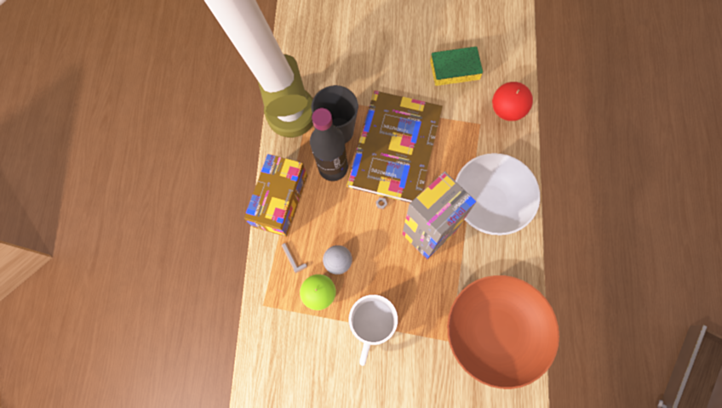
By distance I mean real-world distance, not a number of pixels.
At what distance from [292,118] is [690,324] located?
1.60 m

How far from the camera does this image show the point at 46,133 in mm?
2048

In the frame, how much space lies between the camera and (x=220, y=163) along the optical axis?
1.99 m

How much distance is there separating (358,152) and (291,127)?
0.14m

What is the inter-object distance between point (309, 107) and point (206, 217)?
1.05 metres

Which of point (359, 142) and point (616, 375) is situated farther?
point (616, 375)

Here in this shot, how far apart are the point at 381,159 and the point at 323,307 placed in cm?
30.7

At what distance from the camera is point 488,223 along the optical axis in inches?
38.75

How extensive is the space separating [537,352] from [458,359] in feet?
0.48

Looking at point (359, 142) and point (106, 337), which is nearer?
point (359, 142)

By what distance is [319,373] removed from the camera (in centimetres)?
92.7

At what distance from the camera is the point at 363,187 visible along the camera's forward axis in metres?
1.00

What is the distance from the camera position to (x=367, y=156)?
40.07 inches

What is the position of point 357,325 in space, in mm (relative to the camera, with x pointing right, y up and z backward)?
(-7, -221, -944)

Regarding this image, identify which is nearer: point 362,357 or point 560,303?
point 362,357

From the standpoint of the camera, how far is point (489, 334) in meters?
0.93

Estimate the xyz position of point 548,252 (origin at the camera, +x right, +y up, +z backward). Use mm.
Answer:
(676, -173, -1869)

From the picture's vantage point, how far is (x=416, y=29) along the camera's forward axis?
1.11 meters

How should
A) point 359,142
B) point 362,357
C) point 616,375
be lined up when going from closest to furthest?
point 362,357
point 359,142
point 616,375

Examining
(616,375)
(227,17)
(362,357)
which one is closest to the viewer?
(227,17)

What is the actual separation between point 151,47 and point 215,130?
47.9 centimetres

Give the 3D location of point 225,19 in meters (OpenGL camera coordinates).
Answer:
(-0.182, 0.248, -0.695)

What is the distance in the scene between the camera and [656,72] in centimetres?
205.0
